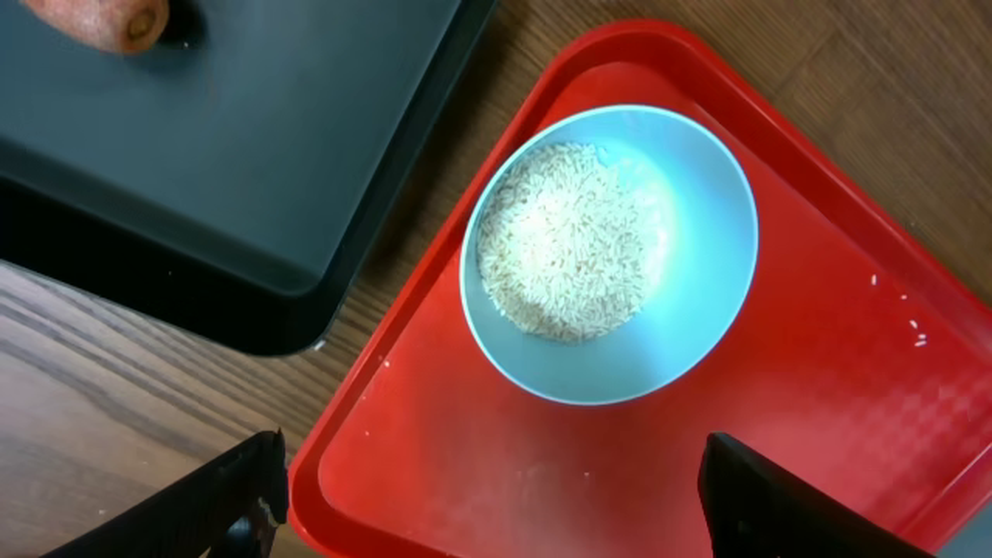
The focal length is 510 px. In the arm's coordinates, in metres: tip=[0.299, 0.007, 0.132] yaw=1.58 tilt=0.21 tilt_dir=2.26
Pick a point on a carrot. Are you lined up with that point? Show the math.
Carrot: pixel (118, 25)
Going straight down, the gripper lands at: (444, 262)
Error right in the picture ≈ -0.098 m
Error up in the picture ≈ 0.087 m
Picture right, in the arm's axes = (cos(yaw), sin(yaw)) = (cos(1.58), sin(1.58)) = (-0.009, 1.000)
Picture up, in the arm's axes = (-sin(yaw), cos(yaw)) = (-1.000, -0.009)
Move = error right × picture right + error up × picture up = -0.098 × (-0.009, 1.000) + 0.087 × (-1.000, -0.009) = (-0.086, -0.099) m
Goal = tip + move = (0.299, 0.007) + (-0.086, -0.099) = (0.213, -0.092) m
Length of the move = √((-0.086)² + (-0.099)²) = 0.131 m
Lined up (within 0.02 m)? 0.131 ≥ 0.02, so no
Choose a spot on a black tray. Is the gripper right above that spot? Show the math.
Black tray: pixel (208, 155)
Going straight down, the gripper lands at: (444, 262)
Error right in the picture ≈ -0.093 m
Error up in the picture ≈ 0.046 m
Picture right, in the arm's axes = (cos(yaw), sin(yaw)) = (cos(1.58), sin(1.58)) = (-0.009, 1.000)
Picture up, in the arm's axes = (-sin(yaw), cos(yaw)) = (-1.000, -0.009)
Move = error right × picture right + error up × picture up = -0.093 × (-0.009, 1.000) + 0.046 × (-1.000, -0.009) = (-0.045, -0.093) m
Goal = tip + move = (0.299, 0.007) + (-0.045, -0.093) = (0.254, -0.086) m
Length of the move = √((-0.045)² + (-0.093)²) = 0.103 m
Lined up (within 0.02 m)? 0.103 ≥ 0.02, so no
